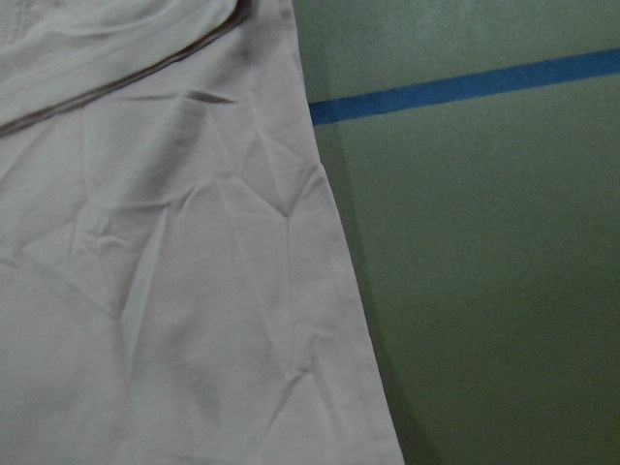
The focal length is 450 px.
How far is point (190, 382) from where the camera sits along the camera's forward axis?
0.190 meters

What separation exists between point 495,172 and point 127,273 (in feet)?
0.525

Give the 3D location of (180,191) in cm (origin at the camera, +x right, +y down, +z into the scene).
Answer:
(-5.7, -1.7, 19.6)

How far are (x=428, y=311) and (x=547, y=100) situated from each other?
3.72 inches

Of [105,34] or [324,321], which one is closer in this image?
[324,321]

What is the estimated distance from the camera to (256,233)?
7.45 inches

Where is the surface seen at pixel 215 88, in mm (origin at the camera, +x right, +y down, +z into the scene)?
(-42, -63, 197)

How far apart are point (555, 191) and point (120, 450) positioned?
0.209 meters

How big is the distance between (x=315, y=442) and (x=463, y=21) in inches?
7.08

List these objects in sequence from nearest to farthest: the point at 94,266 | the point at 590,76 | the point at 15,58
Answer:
1. the point at 590,76
2. the point at 94,266
3. the point at 15,58

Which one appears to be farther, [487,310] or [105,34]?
[105,34]

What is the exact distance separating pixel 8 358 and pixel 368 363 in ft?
0.550

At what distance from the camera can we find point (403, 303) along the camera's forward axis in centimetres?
17.8

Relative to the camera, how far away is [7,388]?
0.208 meters

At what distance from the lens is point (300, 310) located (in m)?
0.184

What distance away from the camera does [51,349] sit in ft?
0.671

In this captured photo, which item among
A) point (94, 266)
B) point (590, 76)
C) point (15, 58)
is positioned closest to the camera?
point (590, 76)

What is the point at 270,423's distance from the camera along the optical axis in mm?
182

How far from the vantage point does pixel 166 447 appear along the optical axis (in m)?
0.188

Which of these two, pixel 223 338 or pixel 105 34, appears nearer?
pixel 223 338

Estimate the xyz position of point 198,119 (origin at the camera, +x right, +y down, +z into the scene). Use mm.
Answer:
(-50, -49, 197)

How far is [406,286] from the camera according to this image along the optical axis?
0.586 feet
